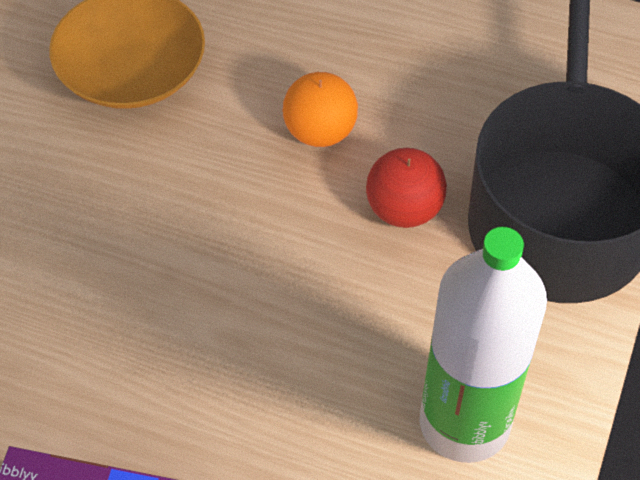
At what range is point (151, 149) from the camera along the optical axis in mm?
1469

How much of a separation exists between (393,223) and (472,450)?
26.2cm

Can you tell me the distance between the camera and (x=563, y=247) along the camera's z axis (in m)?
1.277

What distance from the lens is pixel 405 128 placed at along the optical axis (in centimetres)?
148.7

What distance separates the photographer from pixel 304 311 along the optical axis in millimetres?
1358

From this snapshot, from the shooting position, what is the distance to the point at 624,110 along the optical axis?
1378 mm

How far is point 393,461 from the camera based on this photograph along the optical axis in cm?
126.8

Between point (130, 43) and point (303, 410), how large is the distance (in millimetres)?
508

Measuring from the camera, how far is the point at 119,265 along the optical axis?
1.387 metres

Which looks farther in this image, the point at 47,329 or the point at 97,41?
the point at 97,41

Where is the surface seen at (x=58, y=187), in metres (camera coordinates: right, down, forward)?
(-0.281, -0.056, 1.441)

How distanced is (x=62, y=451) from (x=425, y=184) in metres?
0.443

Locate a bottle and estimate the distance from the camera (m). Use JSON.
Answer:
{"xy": [481, 349], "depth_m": 1.085}

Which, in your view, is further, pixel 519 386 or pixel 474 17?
pixel 474 17

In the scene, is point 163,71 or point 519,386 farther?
point 163,71

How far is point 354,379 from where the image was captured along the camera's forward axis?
1315 mm

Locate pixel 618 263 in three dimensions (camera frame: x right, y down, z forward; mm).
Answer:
(292, 23, 1312)

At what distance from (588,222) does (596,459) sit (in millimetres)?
269
